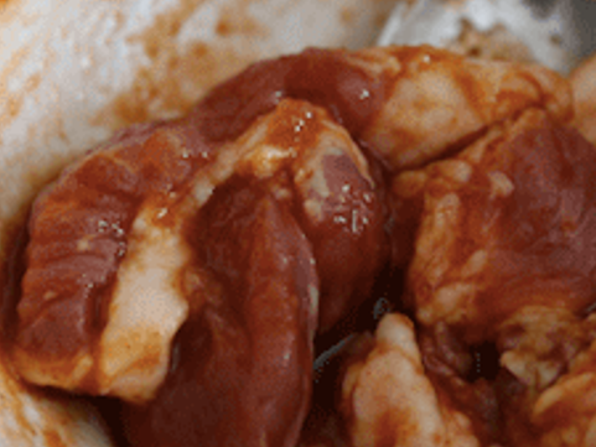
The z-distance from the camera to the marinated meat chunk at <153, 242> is 0.27 m.
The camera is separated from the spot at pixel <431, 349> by 0.27 m.
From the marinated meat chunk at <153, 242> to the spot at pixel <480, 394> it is 0.04 m.
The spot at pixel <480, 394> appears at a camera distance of 0.27 m.
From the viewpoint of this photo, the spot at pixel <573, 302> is 0.27 m away.
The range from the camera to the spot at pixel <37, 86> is 0.30 m.
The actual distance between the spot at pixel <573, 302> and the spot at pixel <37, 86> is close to 0.07 m.
